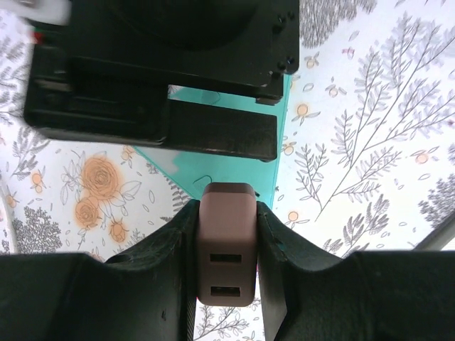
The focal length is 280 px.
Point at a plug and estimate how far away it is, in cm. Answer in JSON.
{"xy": [226, 245], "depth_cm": 10.8}
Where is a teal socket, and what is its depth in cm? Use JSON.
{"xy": [214, 167], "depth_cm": 20.6}
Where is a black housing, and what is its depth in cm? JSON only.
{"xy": [164, 71], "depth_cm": 9.4}
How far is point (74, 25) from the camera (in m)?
0.088
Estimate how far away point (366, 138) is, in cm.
21.6
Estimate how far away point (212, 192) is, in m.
0.128
